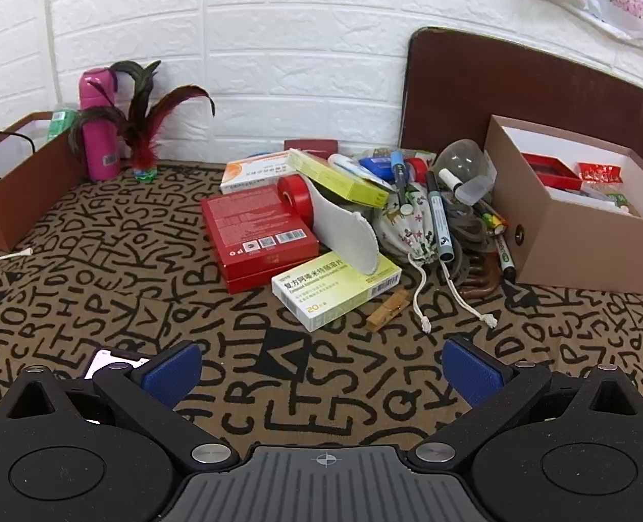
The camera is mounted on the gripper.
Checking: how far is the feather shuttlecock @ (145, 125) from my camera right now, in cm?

approximately 51.6 cm

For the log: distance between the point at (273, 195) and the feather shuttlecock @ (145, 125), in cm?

approximately 25.5 cm

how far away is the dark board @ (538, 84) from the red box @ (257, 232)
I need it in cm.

approximately 48.0 cm

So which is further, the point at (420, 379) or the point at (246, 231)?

the point at (246, 231)

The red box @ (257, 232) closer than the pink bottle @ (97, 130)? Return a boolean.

true

